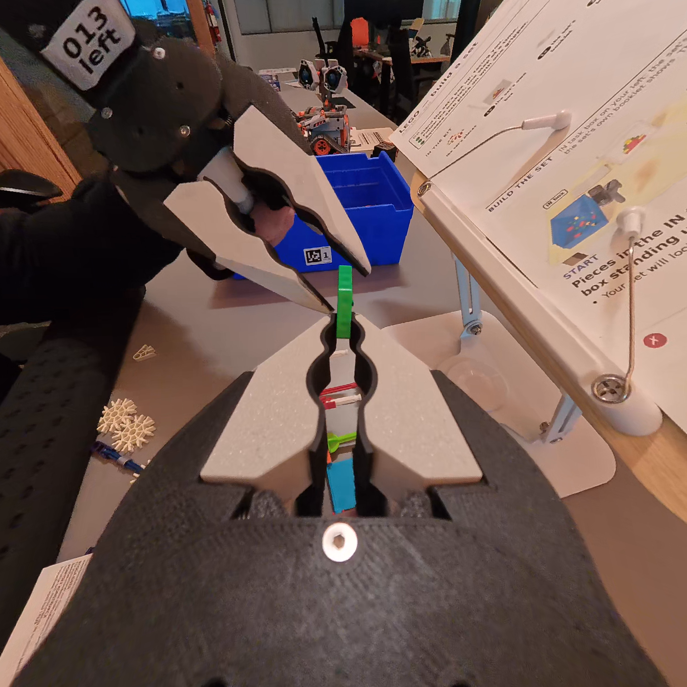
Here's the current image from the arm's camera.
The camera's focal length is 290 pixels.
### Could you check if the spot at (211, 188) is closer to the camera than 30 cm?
Yes

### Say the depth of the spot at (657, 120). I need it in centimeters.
About 14.7 cm

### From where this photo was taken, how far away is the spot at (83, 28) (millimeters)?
About 122 mm

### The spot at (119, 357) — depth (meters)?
About 0.353 m

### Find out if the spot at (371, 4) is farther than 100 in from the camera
Yes

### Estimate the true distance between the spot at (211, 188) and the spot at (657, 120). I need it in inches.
About 9.1 in

